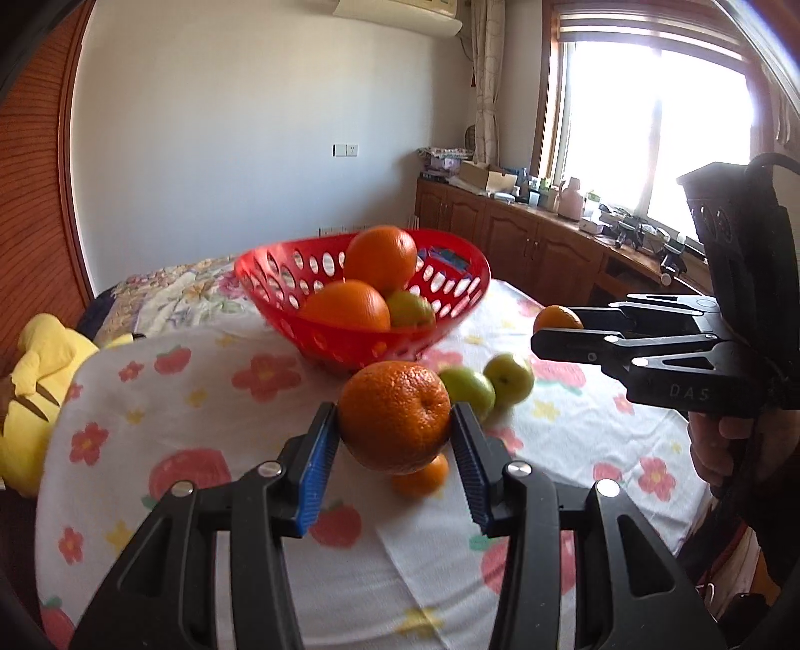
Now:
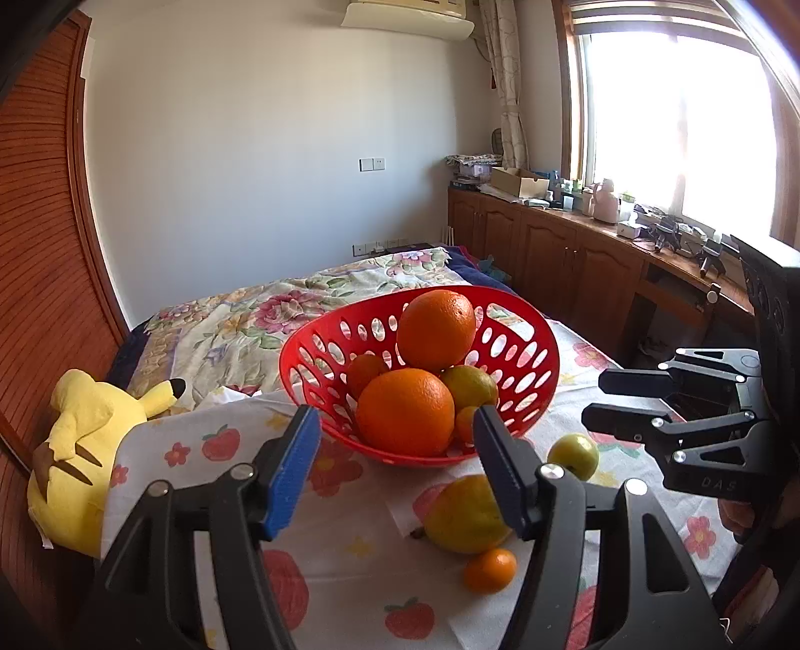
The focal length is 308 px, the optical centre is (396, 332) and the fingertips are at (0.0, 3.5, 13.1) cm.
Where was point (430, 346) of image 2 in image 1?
[373, 271]
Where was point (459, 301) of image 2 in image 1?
[402, 234]
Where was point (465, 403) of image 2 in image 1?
[400, 320]
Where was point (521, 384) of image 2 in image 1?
[457, 310]
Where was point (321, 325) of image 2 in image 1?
[275, 250]
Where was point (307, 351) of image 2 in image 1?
[260, 268]
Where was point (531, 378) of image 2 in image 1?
[466, 302]
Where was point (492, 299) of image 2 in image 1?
[436, 242]
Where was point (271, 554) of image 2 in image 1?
[202, 452]
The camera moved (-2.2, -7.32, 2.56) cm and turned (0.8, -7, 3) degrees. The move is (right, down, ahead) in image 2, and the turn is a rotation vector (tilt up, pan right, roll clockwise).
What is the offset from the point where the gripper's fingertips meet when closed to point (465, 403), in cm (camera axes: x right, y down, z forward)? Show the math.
Same point in image 1: (400, 320)
Lens distortion: small
With the camera's turn undone = (400, 320) rotated by (-0.8, 7, -3) degrees = (437, 323)
Shift in y = 323 − 403 = -80 px
Pixels from centre = 323 − 332 = -9 px
Depth = (focal length × move down − pixels from centre × move ahead) / shift = (308 × (-7.32) − (-9) × 2.56) / (-80) = (-2254.56 − (-23.04)) / (-80) = -2231.52 / (-80) = 27.9 cm
Right of the camera ≈ 6.4 cm
Down from the camera ≈ 6.7 cm
From the fingertips = (right, down, depth) − fingertips = (6.4, 6.7, 27.9) − (0.0, 3.5, 13.1) = (6.4, 3.2, 14.8) cm
If I closed now, would that point be between the fingertips? no
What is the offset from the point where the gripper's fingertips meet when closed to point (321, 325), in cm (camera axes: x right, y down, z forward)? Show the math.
Same point in image 1: (275, 250)
Lens distortion: too large to triangulate
Depth by eye ≈ 30.7 cm
Right of the camera ≈ -7.7 cm
Down from the camera ≈ -0.7 cm
From the fingertips = (right, down, depth) − fingertips = (-7.7, -0.7, 30.7) − (0.0, 3.5, 13.1) = (-7.7, -4.2, 17.6) cm
If I closed now, would that point be between the fingertips? no
